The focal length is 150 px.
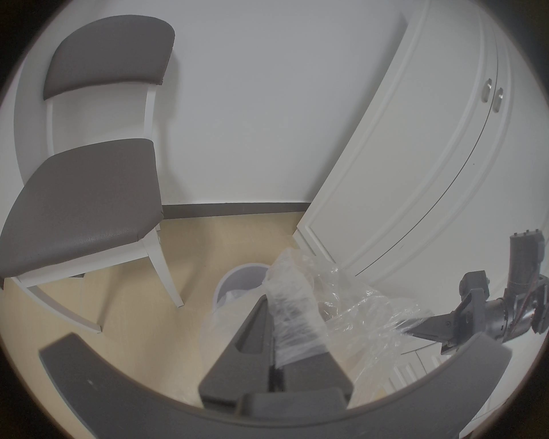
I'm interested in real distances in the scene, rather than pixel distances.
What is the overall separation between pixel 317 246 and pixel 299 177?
42.9 centimetres

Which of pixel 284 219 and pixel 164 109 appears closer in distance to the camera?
pixel 164 109

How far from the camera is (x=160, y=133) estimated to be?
0.393 m

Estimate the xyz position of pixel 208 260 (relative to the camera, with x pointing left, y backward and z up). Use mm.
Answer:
(284, -595, -176)

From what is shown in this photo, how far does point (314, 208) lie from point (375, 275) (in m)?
0.409

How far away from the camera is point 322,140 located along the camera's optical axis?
0.734 metres

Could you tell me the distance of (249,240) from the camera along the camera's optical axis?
2.508 feet

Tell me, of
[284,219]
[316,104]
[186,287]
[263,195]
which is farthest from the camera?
[284,219]

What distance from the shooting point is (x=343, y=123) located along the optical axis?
0.691 m

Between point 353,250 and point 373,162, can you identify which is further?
point 353,250

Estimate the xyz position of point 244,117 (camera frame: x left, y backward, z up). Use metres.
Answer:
(0.116, -0.497, 0.398)

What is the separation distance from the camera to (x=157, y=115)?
0.344 meters

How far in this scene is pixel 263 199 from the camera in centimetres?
89.2

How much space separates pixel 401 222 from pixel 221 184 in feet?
2.484

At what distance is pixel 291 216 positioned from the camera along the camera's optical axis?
1058 mm

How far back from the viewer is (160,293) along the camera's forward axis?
0.419 metres

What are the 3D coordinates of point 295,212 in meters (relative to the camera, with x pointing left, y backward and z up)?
(-0.164, -1.121, 0.056)

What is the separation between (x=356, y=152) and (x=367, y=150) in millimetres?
47

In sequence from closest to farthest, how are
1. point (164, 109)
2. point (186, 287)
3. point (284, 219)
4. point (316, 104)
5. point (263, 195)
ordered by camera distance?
point (164, 109), point (186, 287), point (316, 104), point (263, 195), point (284, 219)

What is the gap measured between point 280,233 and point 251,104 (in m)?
0.682

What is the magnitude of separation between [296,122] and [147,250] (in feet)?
2.332

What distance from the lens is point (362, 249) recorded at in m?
0.523

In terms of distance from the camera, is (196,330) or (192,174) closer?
(196,330)
